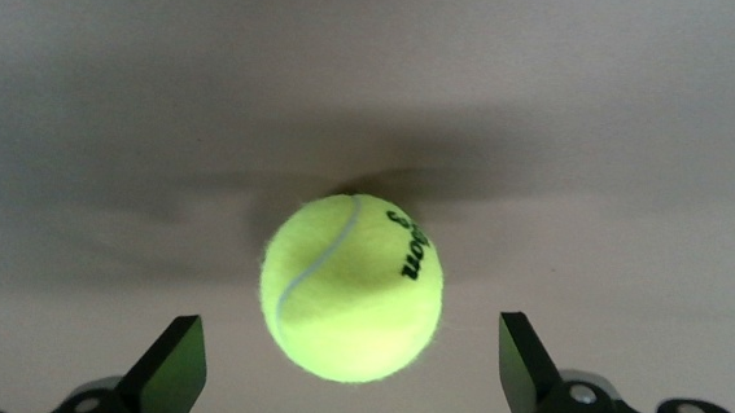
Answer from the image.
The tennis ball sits 1.6 centimetres from the gripper's fingertips.
